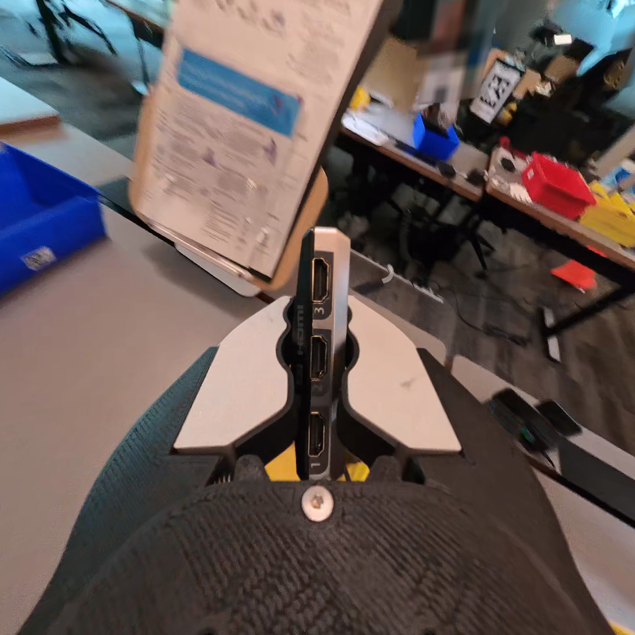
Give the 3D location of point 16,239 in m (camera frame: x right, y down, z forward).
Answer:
(-0.477, -0.124, 0.423)

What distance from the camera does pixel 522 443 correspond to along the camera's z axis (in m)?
0.56

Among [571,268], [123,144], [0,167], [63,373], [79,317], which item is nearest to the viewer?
[63,373]

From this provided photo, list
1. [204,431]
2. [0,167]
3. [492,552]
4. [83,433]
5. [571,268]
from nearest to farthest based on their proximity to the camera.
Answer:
1. [492,552]
2. [204,431]
3. [83,433]
4. [0,167]
5. [571,268]

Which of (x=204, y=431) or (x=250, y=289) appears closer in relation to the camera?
(x=204, y=431)

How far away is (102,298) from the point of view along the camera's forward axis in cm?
49.4

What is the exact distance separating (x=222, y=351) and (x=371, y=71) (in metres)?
1.69

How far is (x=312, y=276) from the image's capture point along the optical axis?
9.0 cm

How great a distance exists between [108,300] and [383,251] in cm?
186.2

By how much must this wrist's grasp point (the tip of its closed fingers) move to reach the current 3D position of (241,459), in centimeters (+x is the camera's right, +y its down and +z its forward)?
(-1.8, 4.0, -8.4)

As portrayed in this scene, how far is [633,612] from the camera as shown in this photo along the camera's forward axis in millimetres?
441

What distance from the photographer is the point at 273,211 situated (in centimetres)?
44.8

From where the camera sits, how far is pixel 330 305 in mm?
91

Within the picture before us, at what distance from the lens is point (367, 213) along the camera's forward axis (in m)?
2.05

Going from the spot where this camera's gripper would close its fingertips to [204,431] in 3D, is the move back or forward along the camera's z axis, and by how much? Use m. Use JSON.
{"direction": "back", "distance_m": 0.078}

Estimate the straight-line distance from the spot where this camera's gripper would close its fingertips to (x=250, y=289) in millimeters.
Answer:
479

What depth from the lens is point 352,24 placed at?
14.21 inches

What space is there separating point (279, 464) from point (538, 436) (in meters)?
0.51

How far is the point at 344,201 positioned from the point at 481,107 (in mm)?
1125

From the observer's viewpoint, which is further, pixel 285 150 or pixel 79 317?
pixel 79 317

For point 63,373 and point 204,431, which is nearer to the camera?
point 204,431

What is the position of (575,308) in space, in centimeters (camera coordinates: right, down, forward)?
(228.2, -8.3, 235.9)

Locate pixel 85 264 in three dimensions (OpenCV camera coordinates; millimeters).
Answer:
(-457, -105, 525)

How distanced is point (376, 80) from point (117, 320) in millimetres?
1543

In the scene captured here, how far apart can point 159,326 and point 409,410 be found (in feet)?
1.73

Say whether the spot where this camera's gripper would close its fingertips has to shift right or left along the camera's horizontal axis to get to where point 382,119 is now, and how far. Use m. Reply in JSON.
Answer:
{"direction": "right", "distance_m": 0.388}

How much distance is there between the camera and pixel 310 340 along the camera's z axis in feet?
0.30
